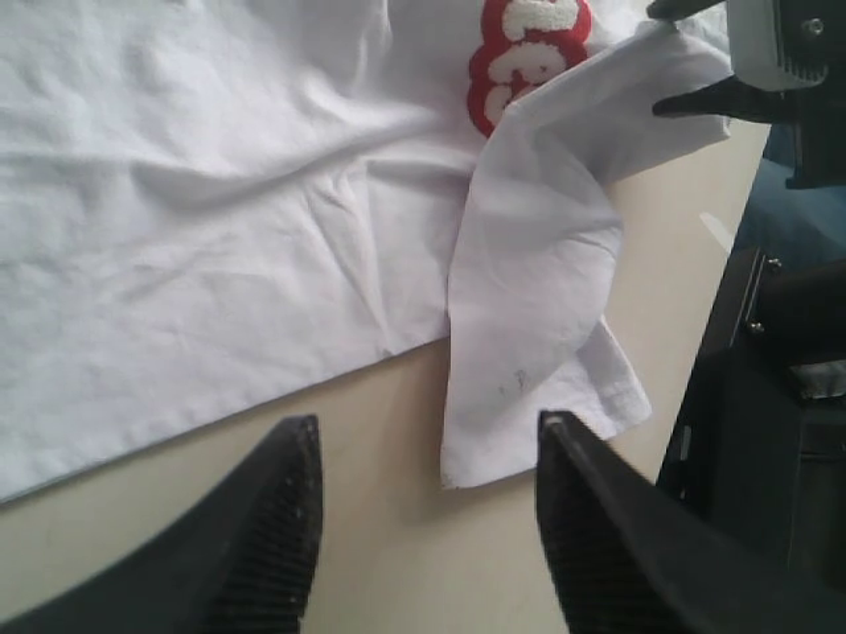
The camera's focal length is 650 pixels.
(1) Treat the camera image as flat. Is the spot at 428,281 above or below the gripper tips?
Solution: above
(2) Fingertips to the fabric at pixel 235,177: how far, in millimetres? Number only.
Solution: 209
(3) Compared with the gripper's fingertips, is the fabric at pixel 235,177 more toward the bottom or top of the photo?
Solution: top
